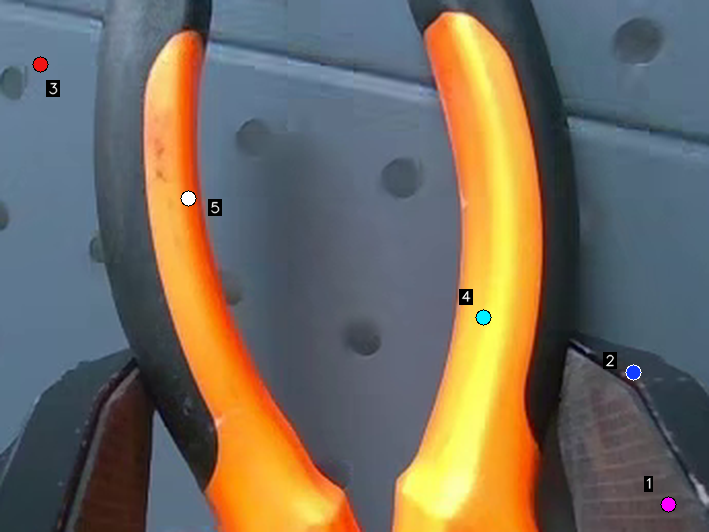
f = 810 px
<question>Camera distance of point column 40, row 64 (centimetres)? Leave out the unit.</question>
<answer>13.4</answer>
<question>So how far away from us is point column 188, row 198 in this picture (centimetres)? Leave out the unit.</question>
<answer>9.1</answer>
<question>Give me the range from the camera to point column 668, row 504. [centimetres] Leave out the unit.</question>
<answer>7.4</answer>
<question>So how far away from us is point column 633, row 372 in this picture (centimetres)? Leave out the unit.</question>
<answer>8.7</answer>
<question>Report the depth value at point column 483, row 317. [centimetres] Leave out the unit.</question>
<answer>9.2</answer>
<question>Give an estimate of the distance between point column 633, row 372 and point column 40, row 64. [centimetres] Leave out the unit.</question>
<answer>10.5</answer>
